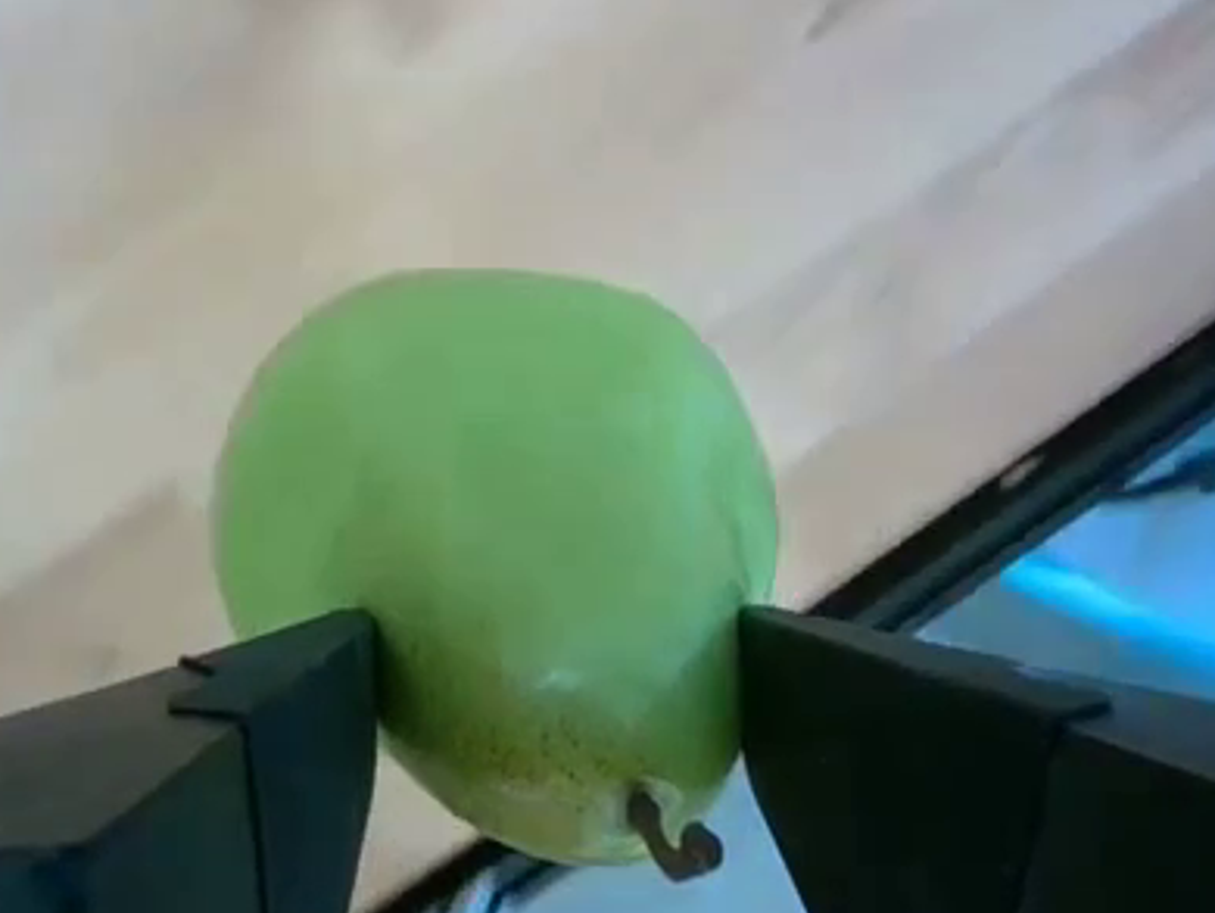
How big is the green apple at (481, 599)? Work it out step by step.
Actual size ≈ 6.5 cm
Opposite edges: (441, 801), (546, 276)
Size in the image = √((546 - 441)² + (801 - 276)²) = 535 px
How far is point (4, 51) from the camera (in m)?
0.20
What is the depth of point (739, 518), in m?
0.12
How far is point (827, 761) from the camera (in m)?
0.09
